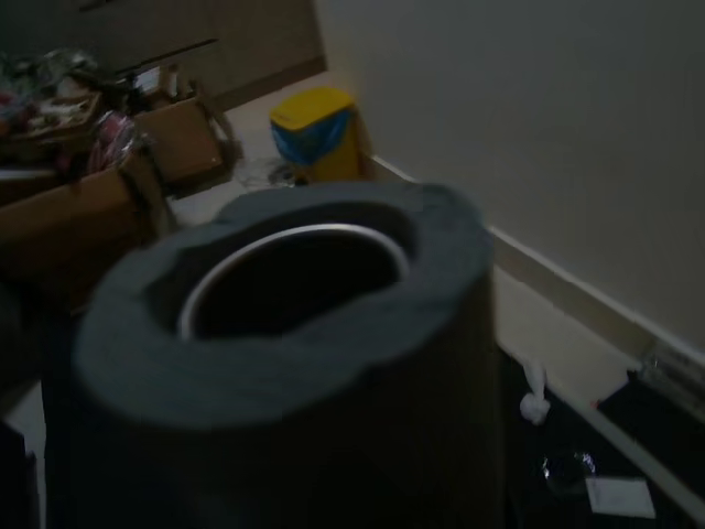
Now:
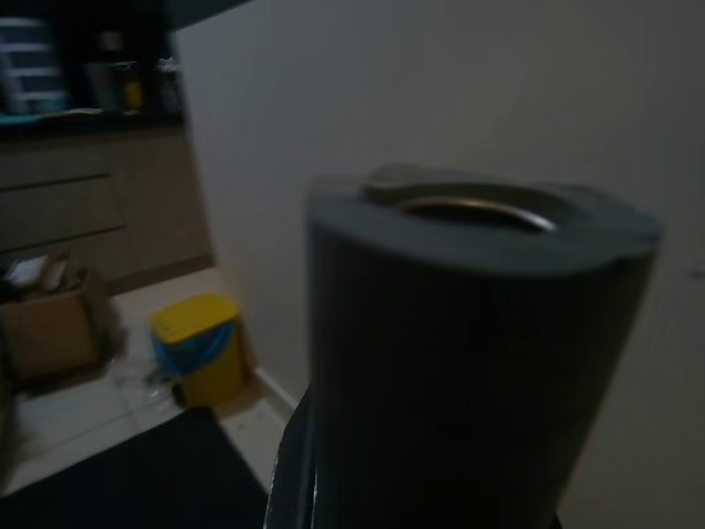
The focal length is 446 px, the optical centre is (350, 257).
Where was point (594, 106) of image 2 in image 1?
out of view
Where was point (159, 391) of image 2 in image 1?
[284, 186]
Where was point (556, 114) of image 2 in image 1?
out of view
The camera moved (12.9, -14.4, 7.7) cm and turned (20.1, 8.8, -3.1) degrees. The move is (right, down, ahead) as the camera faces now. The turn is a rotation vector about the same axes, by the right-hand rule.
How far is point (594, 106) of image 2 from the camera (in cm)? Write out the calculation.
In image 1: out of view, so can't triangulate
Estimated depth ≈ 39.2 cm
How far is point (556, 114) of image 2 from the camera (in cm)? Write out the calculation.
In image 1: out of view, so can't triangulate
Estimated depth ≈ 41.8 cm
